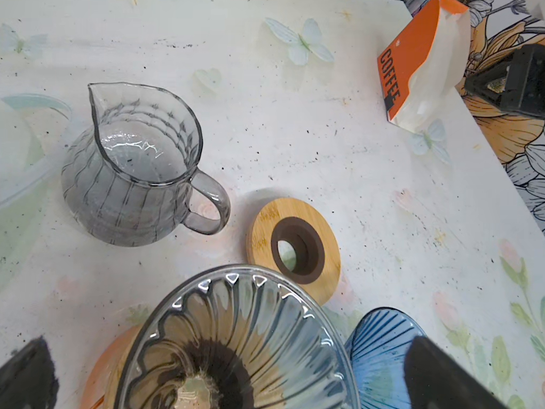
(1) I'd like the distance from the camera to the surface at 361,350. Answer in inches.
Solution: 13.9
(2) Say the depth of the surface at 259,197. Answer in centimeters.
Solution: 39.0
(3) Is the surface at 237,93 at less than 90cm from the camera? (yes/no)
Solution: Yes.
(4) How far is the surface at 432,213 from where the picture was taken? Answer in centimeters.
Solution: 52.9
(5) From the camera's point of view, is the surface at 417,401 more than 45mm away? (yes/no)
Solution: Yes.
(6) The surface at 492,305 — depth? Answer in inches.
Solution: 20.5
